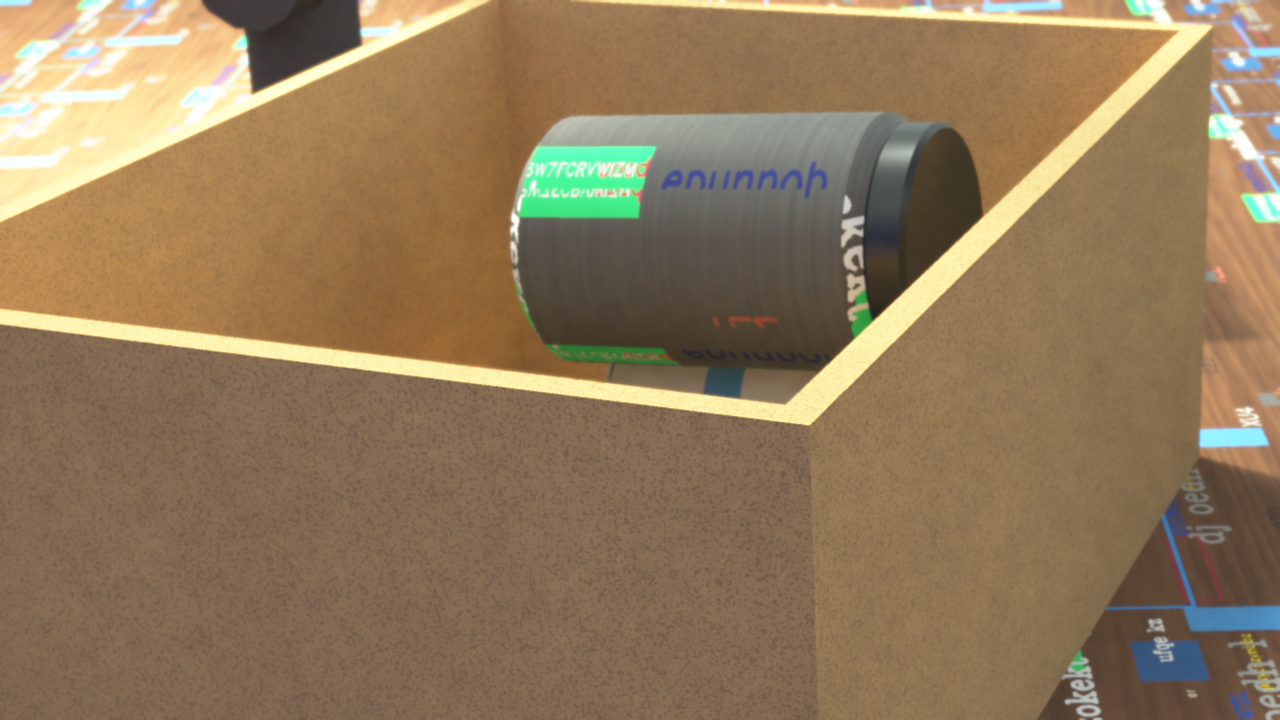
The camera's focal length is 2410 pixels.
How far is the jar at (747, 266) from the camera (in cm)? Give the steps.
Real size ~ 8.6 cm
Edge pixels: (747, 114), (747, 368)
Size in pixels = 368 - 114 = 254 px
Distance = focal length * real size / size in pixels = 2410 * 8.6 / 254 = 81.6 cm
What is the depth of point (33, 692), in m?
0.680
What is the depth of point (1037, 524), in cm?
72.9
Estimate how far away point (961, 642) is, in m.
0.669
